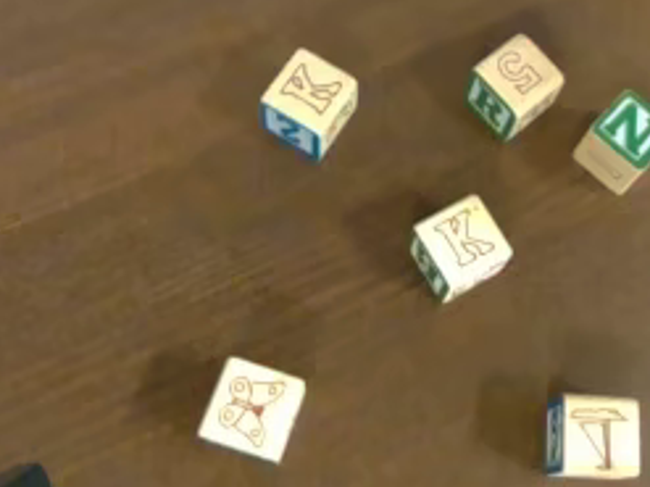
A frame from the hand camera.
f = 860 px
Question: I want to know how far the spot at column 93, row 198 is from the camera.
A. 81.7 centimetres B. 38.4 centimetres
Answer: B

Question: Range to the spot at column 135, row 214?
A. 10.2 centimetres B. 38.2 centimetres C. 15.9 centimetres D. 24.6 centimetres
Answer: B

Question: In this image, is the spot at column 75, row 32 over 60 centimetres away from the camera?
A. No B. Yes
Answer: A

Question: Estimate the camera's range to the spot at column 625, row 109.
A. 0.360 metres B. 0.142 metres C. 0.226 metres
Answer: A

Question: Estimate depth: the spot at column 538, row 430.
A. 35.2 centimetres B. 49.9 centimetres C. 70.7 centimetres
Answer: A

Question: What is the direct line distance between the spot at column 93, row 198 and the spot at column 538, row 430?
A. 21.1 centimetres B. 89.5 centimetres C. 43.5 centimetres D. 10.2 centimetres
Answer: A

